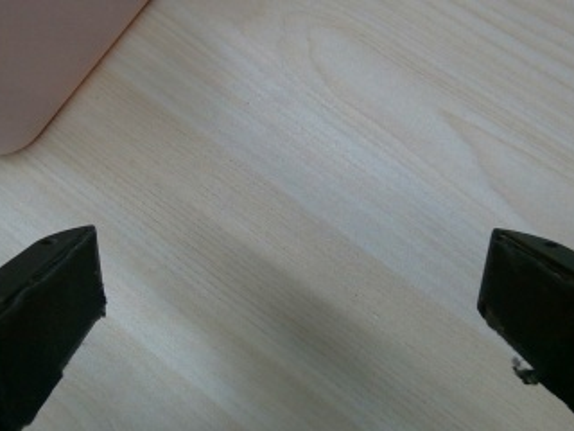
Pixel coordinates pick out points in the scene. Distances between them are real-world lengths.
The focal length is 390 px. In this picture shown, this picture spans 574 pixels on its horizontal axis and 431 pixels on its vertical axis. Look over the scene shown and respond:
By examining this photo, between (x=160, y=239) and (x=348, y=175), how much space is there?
8.1 cm

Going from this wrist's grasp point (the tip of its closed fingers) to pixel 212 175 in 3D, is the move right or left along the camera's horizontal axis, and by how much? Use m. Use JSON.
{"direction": "left", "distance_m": 0.031}

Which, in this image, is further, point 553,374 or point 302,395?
point 302,395

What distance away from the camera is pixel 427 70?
175mm

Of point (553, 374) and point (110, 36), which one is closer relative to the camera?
point (553, 374)

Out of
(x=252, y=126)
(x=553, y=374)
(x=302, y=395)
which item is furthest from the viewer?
(x=252, y=126)

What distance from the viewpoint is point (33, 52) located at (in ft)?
0.432

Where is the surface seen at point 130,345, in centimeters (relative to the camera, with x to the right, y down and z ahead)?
(-6.0, 5.0, 14.4)

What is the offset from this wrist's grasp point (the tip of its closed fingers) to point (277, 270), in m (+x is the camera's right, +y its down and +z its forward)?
(-0.004, 0.015, 0.041)

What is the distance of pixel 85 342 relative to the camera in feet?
0.472

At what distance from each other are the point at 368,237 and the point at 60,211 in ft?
0.414

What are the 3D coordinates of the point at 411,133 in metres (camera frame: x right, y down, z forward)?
(0.052, -0.034, 0.169)

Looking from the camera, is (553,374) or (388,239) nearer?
(553,374)

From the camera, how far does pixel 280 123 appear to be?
0.166 meters

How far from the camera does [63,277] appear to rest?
0.071 metres

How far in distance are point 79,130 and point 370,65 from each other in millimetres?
129

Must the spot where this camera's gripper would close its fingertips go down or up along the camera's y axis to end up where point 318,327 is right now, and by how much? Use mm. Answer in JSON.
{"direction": "down", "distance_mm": 36}

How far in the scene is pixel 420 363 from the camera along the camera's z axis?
0.150 metres

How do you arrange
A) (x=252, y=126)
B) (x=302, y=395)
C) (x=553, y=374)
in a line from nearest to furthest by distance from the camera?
1. (x=553, y=374)
2. (x=302, y=395)
3. (x=252, y=126)

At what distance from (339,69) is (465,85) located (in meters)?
0.055

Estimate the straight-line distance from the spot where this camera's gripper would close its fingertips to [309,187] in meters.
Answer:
0.052

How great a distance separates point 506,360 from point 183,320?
0.123m

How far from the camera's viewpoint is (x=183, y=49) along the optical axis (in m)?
0.171

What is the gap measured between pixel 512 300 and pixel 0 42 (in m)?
0.161

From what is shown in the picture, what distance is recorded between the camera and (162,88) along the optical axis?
0.546 ft

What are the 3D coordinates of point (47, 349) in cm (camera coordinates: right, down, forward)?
(-4.3, 2.4, 6.6)

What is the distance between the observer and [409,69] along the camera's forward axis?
0.175 meters
